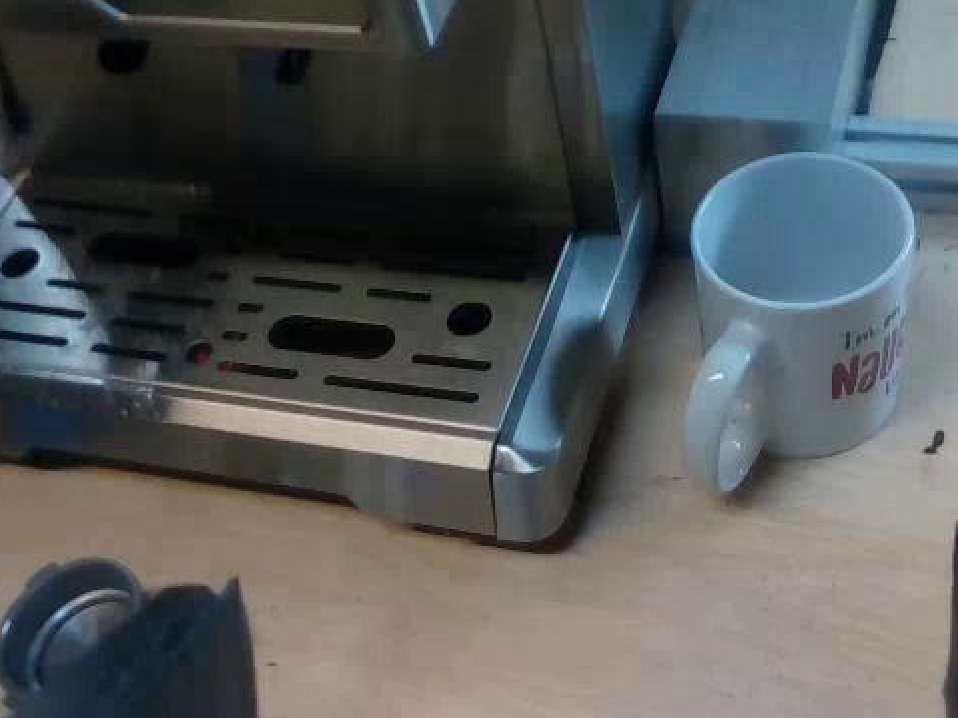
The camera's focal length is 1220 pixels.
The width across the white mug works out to 7.5cm.
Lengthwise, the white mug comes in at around 12.0cm.
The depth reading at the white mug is 49.5cm.
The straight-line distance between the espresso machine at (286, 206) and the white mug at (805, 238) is 23.6cm.
